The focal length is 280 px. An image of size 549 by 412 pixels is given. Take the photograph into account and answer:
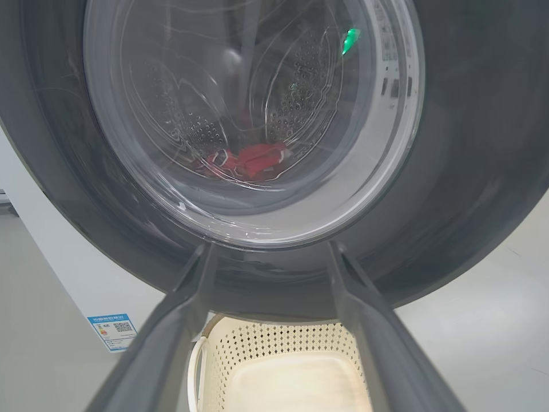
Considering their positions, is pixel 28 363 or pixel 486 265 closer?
pixel 28 363

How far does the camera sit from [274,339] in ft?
1.56

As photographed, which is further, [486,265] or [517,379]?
[486,265]

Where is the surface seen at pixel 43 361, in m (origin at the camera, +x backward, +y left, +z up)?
(-0.490, 0.444, -0.299)

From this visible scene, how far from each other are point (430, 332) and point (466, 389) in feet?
0.37

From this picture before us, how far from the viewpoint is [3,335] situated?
53.0 centimetres

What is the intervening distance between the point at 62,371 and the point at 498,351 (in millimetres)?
820

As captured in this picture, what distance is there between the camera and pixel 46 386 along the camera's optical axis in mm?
455

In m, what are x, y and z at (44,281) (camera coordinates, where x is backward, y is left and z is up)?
(-0.649, 0.568, -0.187)

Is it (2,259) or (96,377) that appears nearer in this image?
(96,377)

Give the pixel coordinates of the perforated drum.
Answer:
(301,86)

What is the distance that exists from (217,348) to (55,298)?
0.46 m

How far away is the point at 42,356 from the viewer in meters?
0.50

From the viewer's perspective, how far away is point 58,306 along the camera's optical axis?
1.945ft

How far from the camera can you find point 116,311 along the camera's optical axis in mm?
425

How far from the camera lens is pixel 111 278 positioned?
39.2cm

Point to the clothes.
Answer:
(249, 162)

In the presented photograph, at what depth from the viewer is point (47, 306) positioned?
0.59 metres

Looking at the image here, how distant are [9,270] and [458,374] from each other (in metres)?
1.05
